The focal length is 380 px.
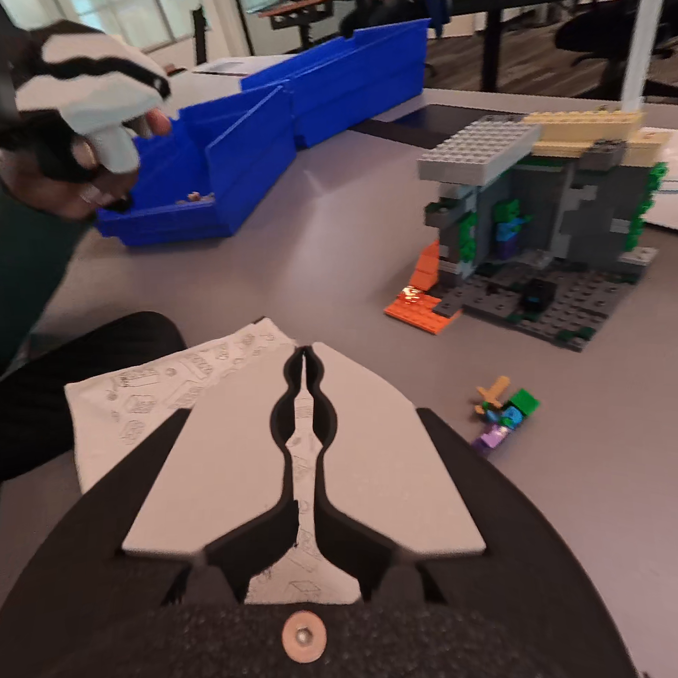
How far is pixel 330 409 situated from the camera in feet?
0.310

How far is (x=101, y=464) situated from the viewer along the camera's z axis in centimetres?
18.9

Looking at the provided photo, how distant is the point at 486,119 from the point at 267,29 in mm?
6136

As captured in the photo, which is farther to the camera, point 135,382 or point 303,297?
point 303,297

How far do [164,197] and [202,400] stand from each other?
0.624 meters

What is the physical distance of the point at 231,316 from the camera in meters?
0.350

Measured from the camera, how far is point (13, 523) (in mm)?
219

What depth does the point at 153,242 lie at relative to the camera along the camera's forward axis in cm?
51.2

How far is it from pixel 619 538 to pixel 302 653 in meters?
0.178

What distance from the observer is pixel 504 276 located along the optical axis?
306 mm

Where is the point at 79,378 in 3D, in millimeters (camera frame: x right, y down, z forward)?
(-218, 34, 291)

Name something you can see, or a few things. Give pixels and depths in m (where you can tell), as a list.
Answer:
- brick-built structure (545,224)
- bench (292,253): 0.416 m

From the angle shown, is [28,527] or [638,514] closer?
[638,514]

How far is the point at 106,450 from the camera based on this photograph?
199 mm

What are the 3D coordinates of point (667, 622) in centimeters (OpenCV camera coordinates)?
(12.1, 10.7, 14.4)

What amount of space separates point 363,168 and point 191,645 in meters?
0.586

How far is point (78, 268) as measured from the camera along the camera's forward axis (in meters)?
0.513
